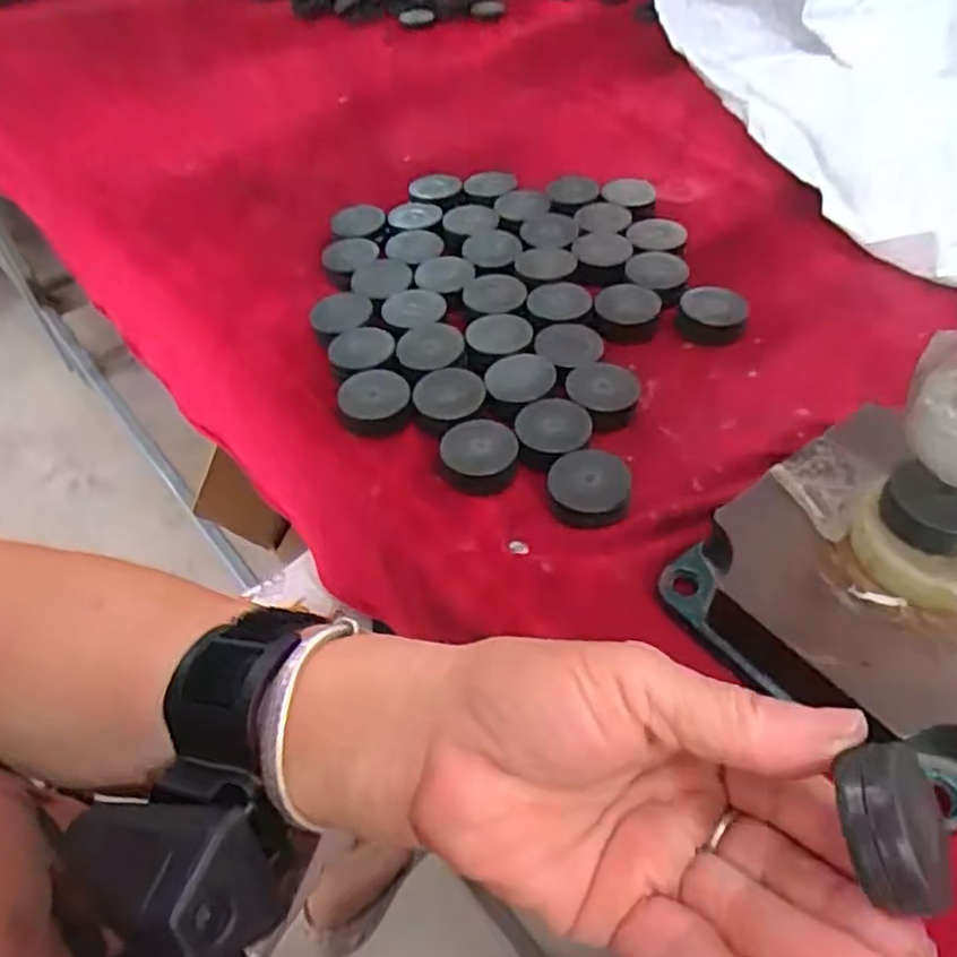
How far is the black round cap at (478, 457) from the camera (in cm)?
33.2
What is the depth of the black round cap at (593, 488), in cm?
31.7
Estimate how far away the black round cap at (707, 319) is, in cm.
38.6
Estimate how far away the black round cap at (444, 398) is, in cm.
35.4
